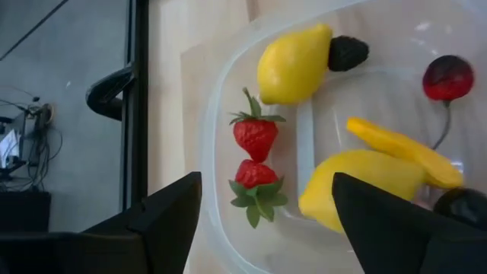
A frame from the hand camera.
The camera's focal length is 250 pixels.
Q: Which side edge of the frame is the dark berry farthest from: left or right?
(A) left
(B) right
A: (A) left
Q: Pulling the red cherry at (447, 76) to centre it in the picture: is the trailing edge its left or right side?
(A) left
(B) right
A: (B) right
Q: Of the two upright gridlines in a rule-of-thirds overlay, which one, right or left, is more distant from the dark berry?
(A) left
(B) right
A: (A) left
Q: To bring the red cherry at (447, 76) to the middle of the view, should the image content be dragged right or left?
(A) left
(B) right
A: (A) left
